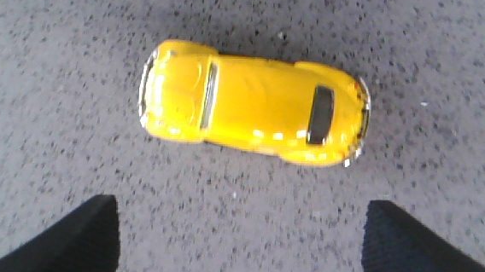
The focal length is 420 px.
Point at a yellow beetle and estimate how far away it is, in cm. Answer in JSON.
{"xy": [301, 111], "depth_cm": 18.7}
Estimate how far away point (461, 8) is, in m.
0.207
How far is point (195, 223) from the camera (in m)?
0.226
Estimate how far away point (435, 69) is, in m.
0.209
